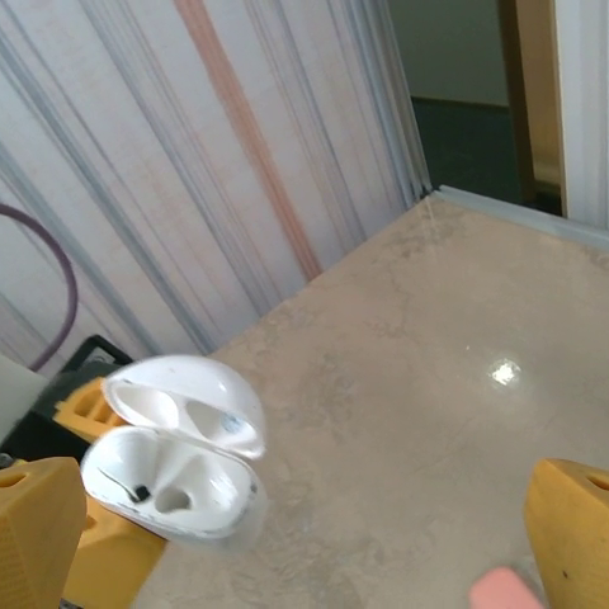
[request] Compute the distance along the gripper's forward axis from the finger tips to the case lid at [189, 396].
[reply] 31 mm.
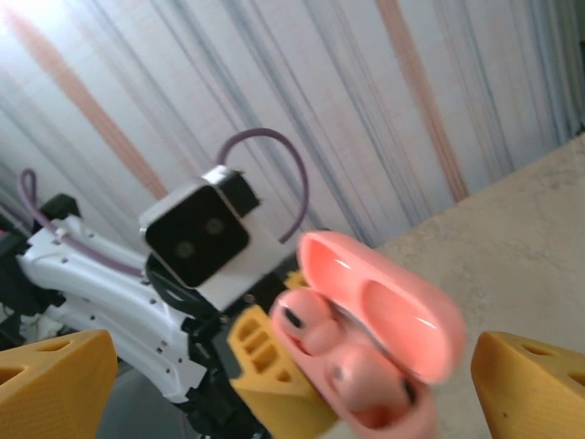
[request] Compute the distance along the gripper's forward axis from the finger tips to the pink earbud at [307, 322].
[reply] 11 mm.
